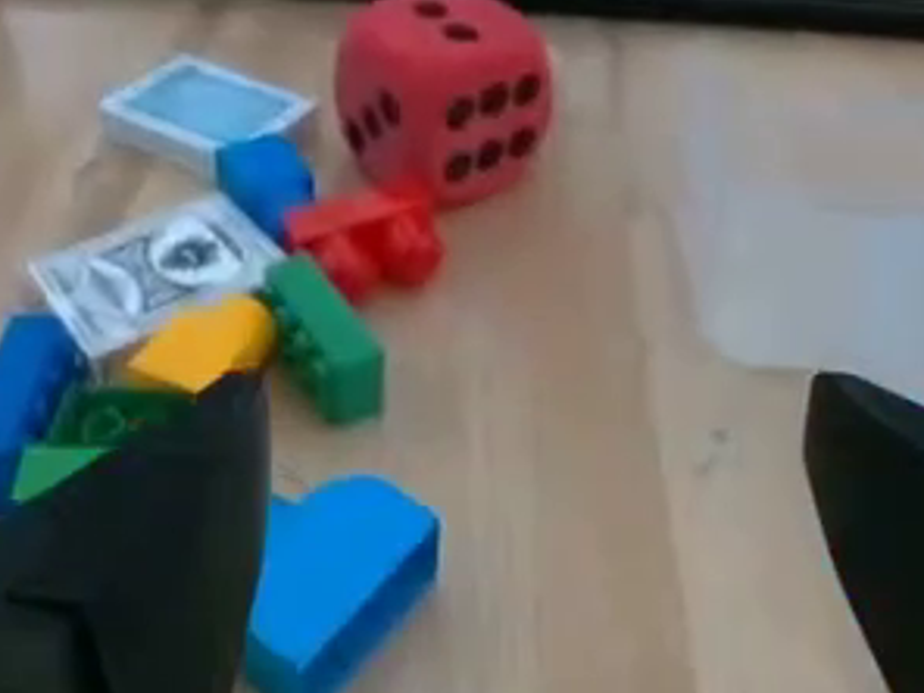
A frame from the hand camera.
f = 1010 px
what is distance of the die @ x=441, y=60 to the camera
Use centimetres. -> 43.8 centimetres.
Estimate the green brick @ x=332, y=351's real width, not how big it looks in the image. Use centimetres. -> 3.4 centimetres.
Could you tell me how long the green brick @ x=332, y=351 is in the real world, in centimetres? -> 6.9 centimetres.
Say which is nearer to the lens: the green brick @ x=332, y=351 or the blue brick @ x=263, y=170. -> The green brick.
